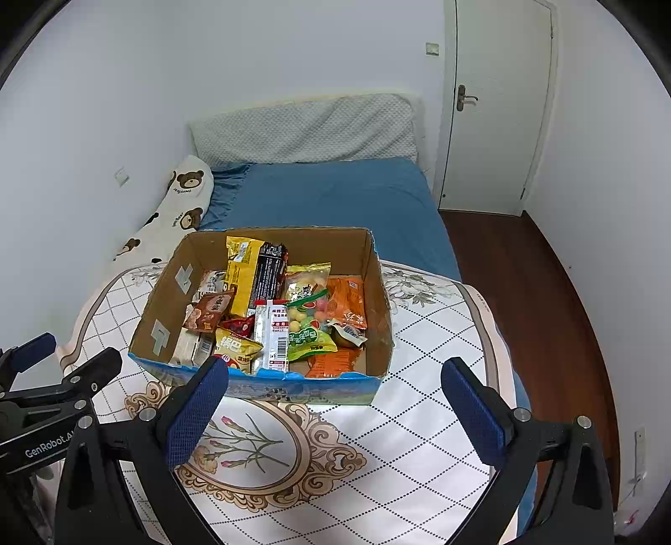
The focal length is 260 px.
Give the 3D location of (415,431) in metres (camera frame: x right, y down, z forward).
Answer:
(0.124, 0.216, 0.309)

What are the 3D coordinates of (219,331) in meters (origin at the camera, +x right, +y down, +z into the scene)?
(-0.166, 0.075, 0.356)

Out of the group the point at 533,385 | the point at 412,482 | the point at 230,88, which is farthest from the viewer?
the point at 230,88

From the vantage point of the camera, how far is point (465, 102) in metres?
1.09

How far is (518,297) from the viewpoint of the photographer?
1.13m

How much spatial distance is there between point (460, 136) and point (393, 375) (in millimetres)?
1546

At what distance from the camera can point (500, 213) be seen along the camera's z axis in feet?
5.25

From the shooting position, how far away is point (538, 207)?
4.449ft

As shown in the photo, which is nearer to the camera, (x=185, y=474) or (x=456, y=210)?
(x=185, y=474)

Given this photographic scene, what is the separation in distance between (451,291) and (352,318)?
0.24m

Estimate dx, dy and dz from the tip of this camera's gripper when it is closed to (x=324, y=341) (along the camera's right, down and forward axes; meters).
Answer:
(-0.008, 0.047, 0.224)

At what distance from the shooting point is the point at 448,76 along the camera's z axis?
0.99 m

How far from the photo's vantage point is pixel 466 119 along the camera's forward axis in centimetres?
116.4

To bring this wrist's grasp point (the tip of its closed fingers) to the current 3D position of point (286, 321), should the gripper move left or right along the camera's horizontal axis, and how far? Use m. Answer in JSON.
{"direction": "left", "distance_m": 0.069}

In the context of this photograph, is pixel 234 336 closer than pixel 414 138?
Yes

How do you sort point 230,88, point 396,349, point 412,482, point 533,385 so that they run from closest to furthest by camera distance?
point 412,482 → point 396,349 → point 533,385 → point 230,88

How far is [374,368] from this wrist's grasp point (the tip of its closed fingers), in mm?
225

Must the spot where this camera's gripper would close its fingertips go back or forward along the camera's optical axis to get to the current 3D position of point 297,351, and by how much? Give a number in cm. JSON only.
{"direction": "forward", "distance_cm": 23.8}

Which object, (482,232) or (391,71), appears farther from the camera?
(482,232)

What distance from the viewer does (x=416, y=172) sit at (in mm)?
1315

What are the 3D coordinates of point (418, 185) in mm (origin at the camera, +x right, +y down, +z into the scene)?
(463, -496, 1209)

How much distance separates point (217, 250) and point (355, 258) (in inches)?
10.59

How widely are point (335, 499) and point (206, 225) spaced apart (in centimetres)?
144.8

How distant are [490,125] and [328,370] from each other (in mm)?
1693

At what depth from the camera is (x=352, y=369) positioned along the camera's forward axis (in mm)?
345

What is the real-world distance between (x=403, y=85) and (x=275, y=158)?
1.03m

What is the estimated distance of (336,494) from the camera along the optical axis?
265 millimetres
